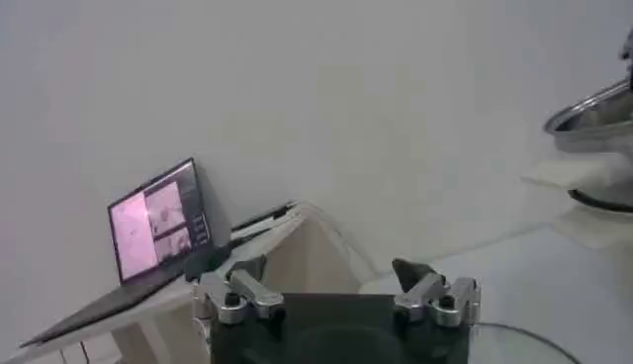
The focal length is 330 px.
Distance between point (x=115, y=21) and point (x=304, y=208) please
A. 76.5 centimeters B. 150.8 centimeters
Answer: A
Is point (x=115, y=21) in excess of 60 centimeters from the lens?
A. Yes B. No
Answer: A
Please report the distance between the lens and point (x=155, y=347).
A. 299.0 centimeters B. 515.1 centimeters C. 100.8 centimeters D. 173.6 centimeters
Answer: C
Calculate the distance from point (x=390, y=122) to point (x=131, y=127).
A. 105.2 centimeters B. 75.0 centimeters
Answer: B
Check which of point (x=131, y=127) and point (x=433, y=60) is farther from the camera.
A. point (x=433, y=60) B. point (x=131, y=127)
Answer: B
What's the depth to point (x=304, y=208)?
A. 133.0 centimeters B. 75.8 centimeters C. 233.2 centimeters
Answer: B
